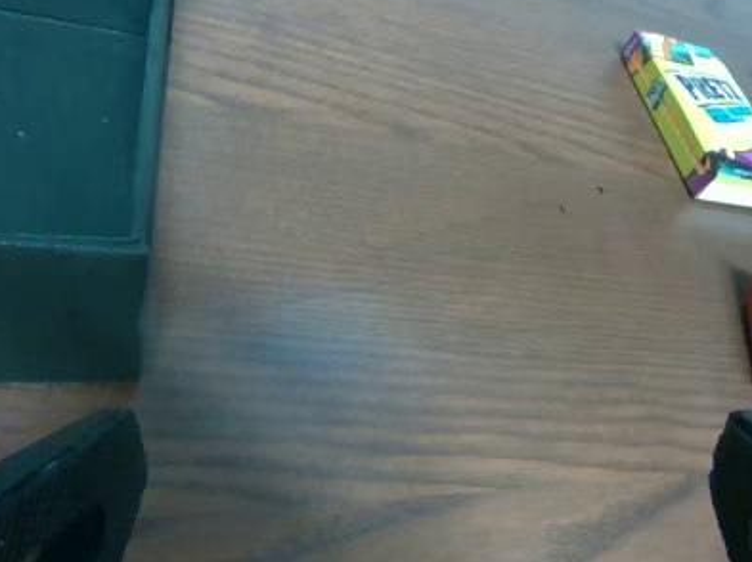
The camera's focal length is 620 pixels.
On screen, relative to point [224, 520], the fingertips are higher.
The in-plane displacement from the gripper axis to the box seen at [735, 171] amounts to 7.6 inches to the right and 2.6 inches down.
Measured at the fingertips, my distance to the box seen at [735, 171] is 13.9 inches.
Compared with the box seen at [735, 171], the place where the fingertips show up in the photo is lower.
